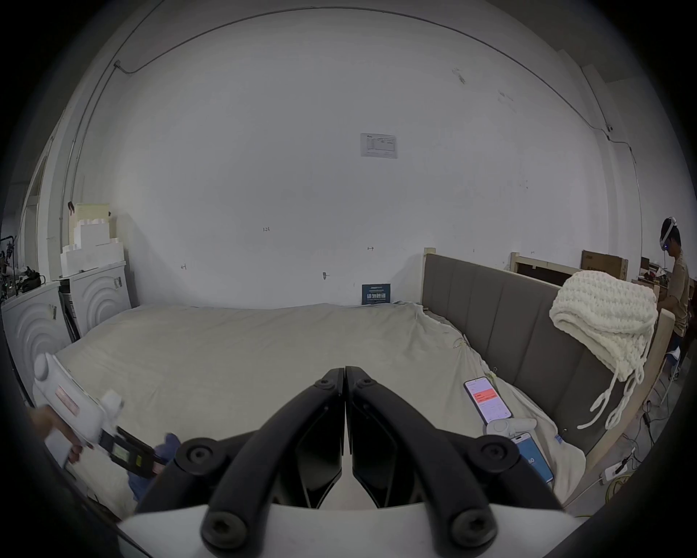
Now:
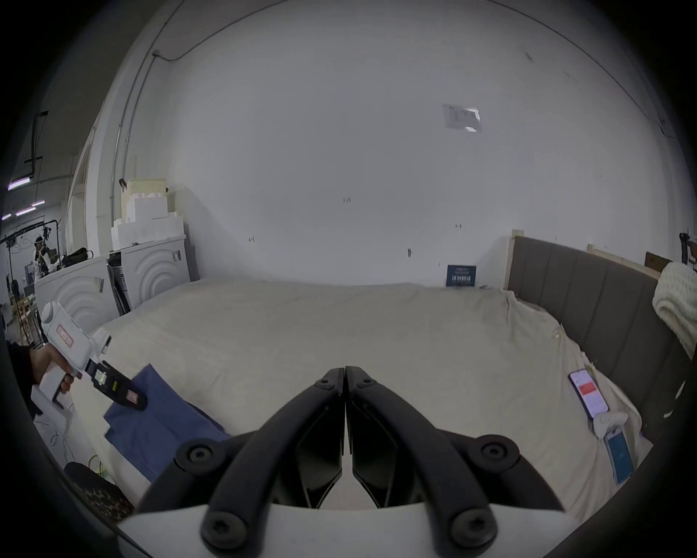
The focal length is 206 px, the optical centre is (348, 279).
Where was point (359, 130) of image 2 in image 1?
[279, 161]
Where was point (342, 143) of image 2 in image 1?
[263, 175]
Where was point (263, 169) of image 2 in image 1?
[194, 198]
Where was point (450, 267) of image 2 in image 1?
[364, 286]
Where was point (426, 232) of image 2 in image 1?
[339, 255]
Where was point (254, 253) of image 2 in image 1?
[186, 280]
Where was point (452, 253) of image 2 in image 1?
[366, 273]
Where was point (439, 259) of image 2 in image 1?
[353, 279]
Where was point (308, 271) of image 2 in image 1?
[235, 296]
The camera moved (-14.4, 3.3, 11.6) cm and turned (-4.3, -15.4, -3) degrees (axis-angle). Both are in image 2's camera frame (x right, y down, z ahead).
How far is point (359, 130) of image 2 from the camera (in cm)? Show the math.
Same point in image 1: (279, 161)
Lens distortion: too large to triangulate
Estimated depth ≈ 95.0 cm
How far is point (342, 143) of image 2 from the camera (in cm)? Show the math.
Same point in image 1: (263, 175)
Lens distortion: too large to triangulate
Estimated depth ≈ 99.0 cm
